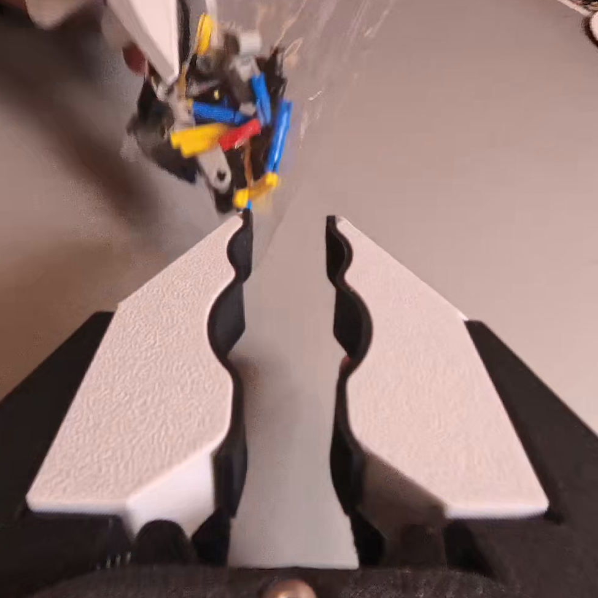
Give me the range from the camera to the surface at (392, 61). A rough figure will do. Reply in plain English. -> The camera sees the surface at (392, 61) at a depth of 28 centimeters.
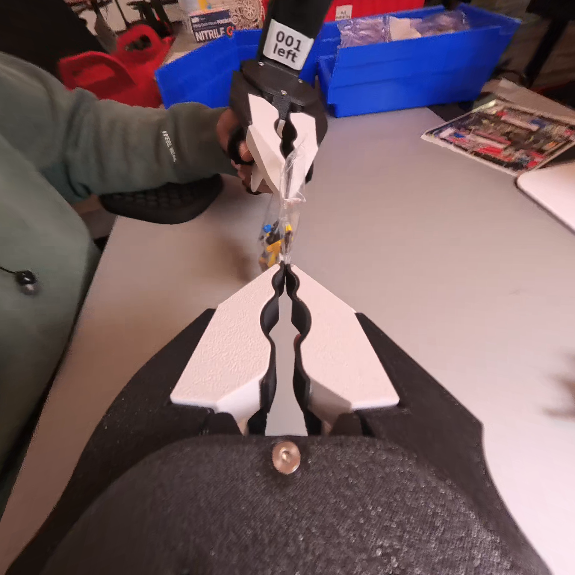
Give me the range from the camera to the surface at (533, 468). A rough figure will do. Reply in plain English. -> The camera sees the surface at (533, 468) at a depth of 15 centimeters.
